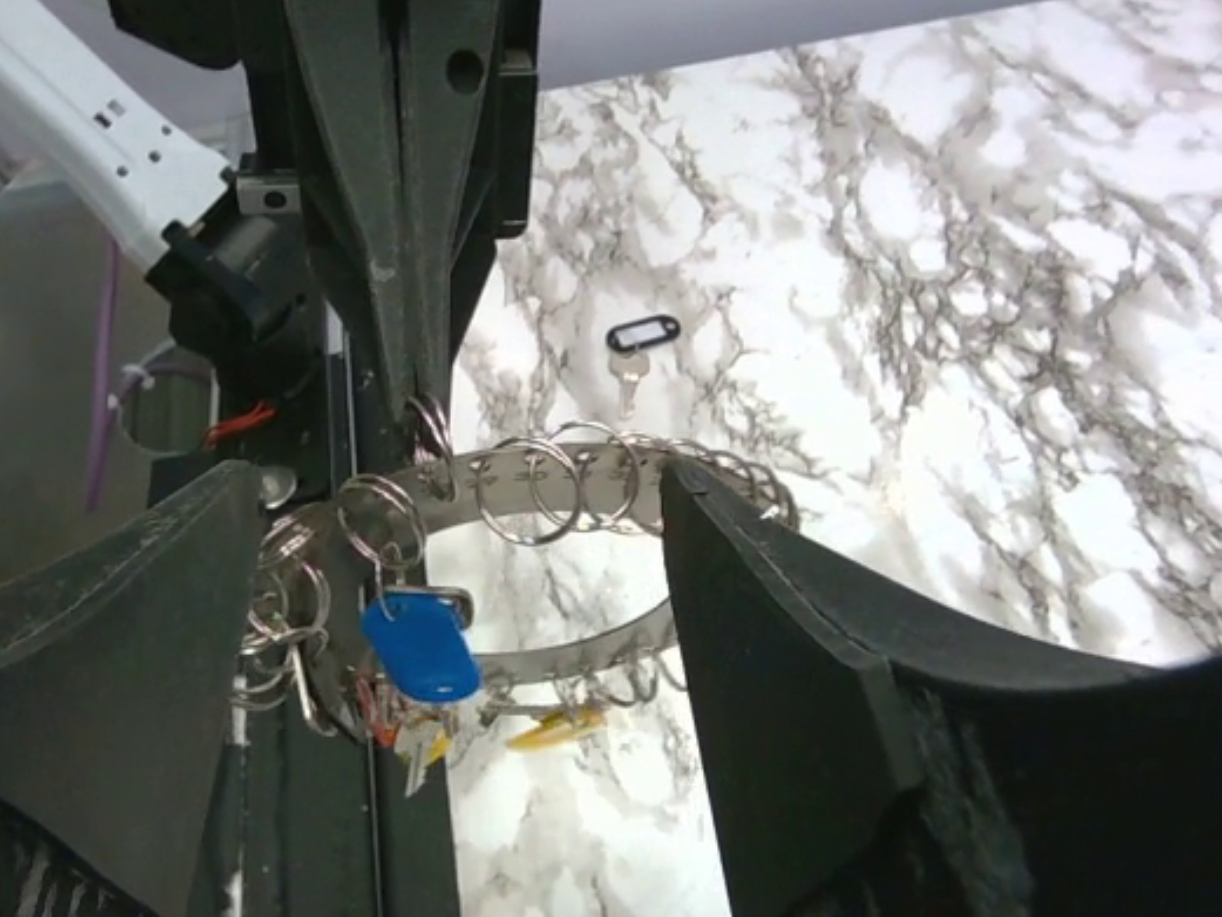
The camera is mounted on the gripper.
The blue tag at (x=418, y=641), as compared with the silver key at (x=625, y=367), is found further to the left in the image.
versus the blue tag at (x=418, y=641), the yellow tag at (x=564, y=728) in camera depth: farther
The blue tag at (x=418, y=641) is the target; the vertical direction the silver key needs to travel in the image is down.
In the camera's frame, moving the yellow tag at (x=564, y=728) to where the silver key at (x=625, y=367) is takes 4.8cm right, 17.3cm up and 13.7cm forward.
